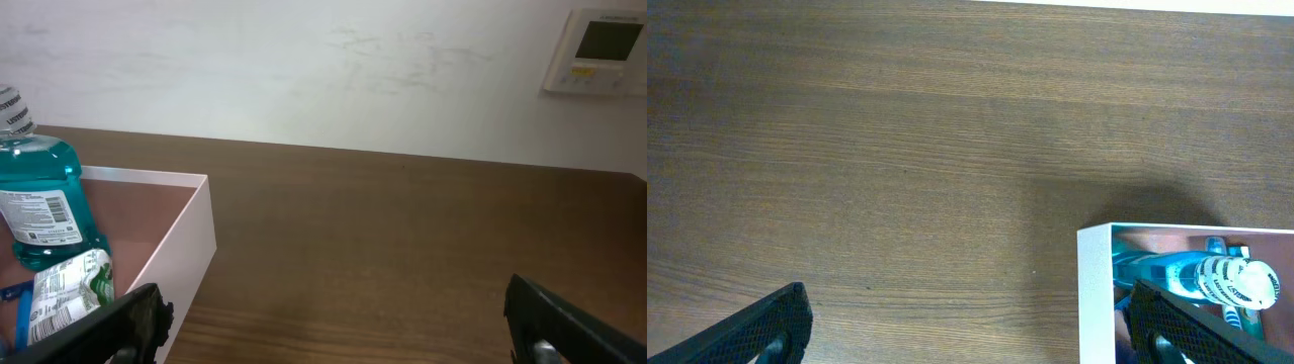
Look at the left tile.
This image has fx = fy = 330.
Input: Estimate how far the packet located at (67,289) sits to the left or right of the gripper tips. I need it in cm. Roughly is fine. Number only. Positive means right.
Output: -21
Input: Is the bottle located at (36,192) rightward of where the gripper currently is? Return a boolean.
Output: false
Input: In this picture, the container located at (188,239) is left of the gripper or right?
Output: left
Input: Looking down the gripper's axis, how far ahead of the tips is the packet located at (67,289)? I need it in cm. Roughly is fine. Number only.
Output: 13
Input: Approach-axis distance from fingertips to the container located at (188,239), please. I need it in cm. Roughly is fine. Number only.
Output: 16
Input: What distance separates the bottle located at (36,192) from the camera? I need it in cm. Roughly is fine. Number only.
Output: 26
